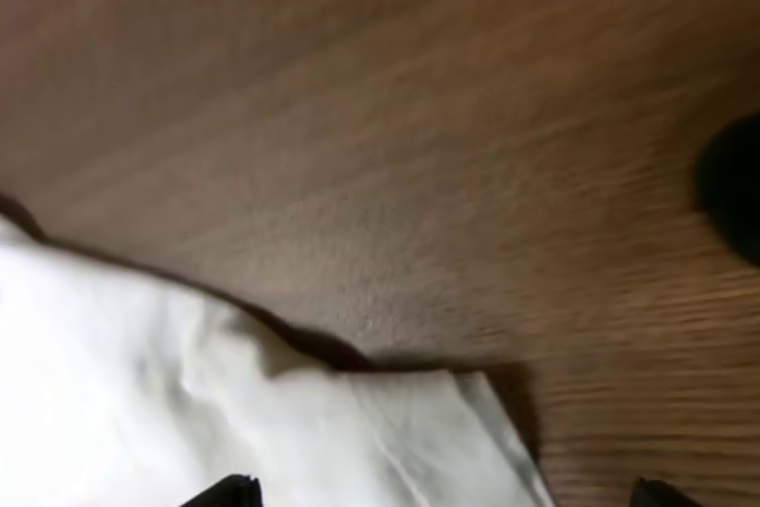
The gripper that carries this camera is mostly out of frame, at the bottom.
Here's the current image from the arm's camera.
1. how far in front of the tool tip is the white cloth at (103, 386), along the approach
0.100 metres.
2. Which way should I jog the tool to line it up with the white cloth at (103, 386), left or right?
The white cloth at (103, 386)? left.
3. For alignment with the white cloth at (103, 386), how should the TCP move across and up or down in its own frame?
Go 0.129 metres to the left and 0.042 metres down.
